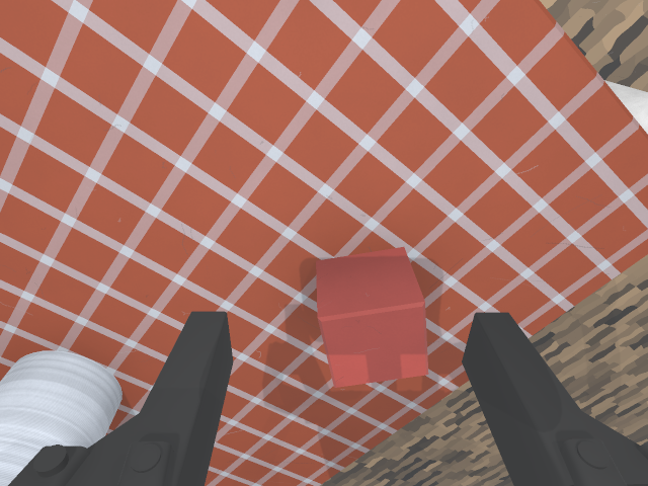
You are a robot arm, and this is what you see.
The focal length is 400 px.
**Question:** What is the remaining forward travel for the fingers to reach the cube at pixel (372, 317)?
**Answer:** 5.5 centimetres

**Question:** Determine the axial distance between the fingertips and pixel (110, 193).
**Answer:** 9.9 centimetres

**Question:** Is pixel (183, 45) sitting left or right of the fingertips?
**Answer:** Left

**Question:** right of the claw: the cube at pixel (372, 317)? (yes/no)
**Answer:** Yes

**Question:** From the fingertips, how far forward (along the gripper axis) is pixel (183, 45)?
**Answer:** 9.8 centimetres

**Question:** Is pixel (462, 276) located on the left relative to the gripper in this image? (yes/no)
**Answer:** No

